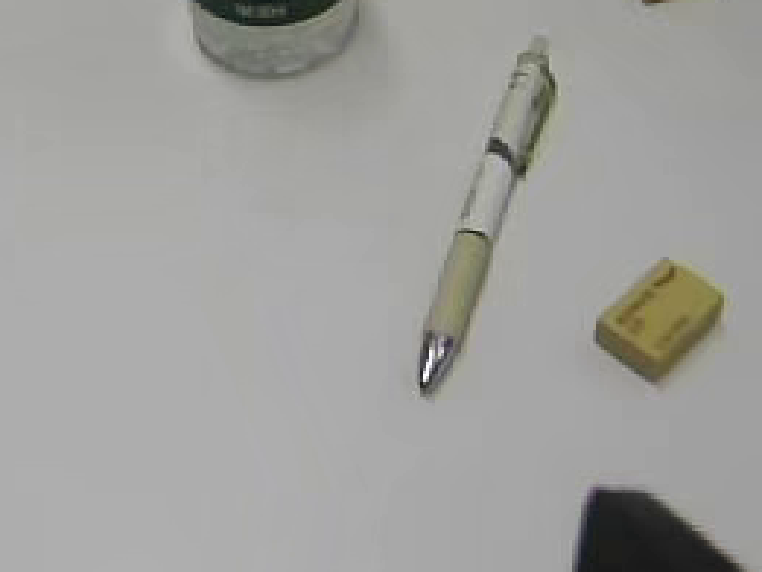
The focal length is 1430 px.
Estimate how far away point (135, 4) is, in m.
0.52
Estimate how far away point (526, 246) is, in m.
0.43
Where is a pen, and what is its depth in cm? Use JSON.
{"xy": [529, 91], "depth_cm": 46.3}
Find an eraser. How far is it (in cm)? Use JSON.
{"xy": [664, 316], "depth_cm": 39.2}
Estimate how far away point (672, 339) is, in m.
0.39
